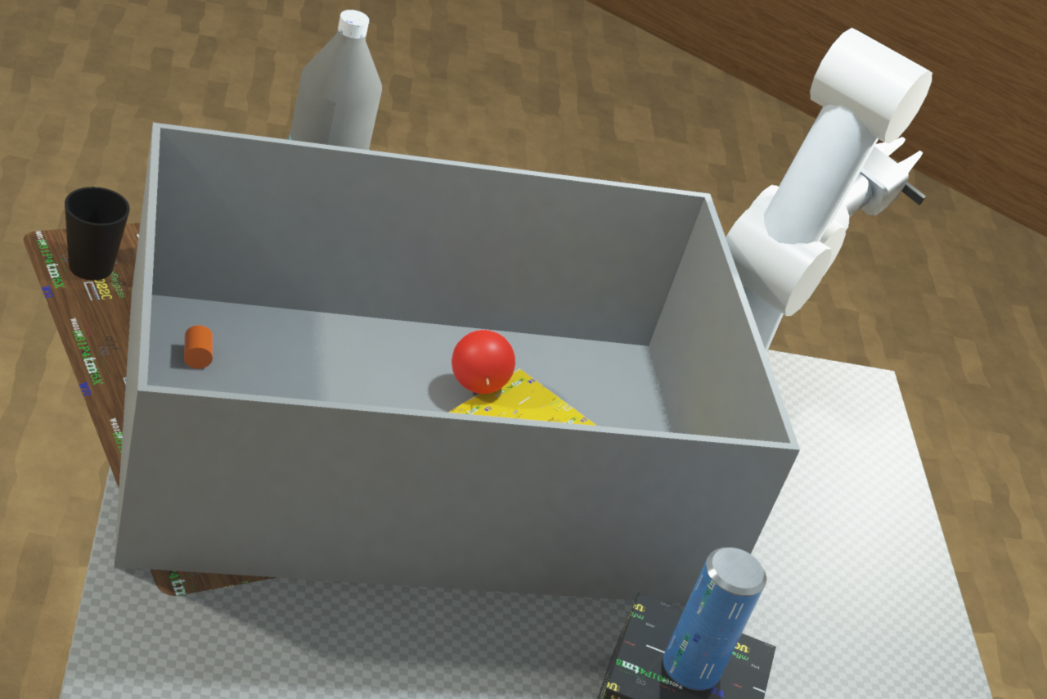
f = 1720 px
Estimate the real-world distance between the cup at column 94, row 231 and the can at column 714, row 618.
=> ~2.6ft
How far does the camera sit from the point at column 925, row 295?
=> ~13.0ft
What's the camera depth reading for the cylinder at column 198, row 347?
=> ~5.8ft
